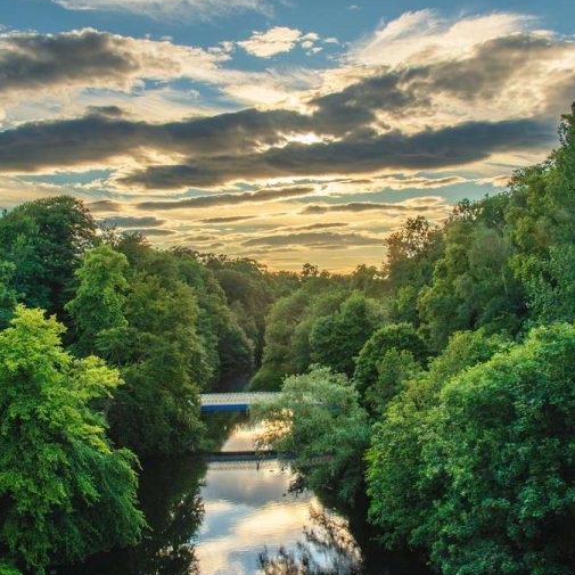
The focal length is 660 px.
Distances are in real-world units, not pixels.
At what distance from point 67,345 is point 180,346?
290 inches

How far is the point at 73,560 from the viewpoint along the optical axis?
25456mm

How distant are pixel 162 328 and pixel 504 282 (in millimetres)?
22137

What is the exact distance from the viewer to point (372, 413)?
40391 mm

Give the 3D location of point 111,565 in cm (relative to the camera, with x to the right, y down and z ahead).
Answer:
(-723, 1137, 2691)

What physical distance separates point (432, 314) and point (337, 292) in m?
26.8

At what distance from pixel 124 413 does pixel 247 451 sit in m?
9.53

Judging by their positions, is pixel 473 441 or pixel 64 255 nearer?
pixel 473 441

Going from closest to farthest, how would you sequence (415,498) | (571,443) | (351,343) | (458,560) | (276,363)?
1. (571,443)
2. (458,560)
3. (415,498)
4. (351,343)
5. (276,363)

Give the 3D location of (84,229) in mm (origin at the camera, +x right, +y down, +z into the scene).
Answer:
(-14803, -4236, 47456)

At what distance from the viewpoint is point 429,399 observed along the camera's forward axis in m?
26.1

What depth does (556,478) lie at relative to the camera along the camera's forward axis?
616 inches

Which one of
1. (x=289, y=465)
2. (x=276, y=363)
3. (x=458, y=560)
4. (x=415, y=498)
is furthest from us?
(x=276, y=363)

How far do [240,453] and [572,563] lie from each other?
29101mm

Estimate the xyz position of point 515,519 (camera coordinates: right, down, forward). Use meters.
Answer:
(5.75, 5.87, 16.89)

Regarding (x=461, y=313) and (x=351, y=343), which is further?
(x=351, y=343)

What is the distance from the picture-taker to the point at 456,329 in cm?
4488

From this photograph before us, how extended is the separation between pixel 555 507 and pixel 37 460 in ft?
51.0

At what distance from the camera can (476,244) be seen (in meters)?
42.3

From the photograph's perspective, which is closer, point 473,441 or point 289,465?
point 473,441

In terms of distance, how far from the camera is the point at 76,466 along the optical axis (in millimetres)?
22911

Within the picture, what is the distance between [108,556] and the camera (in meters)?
27.8

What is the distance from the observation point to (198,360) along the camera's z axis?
51.1m
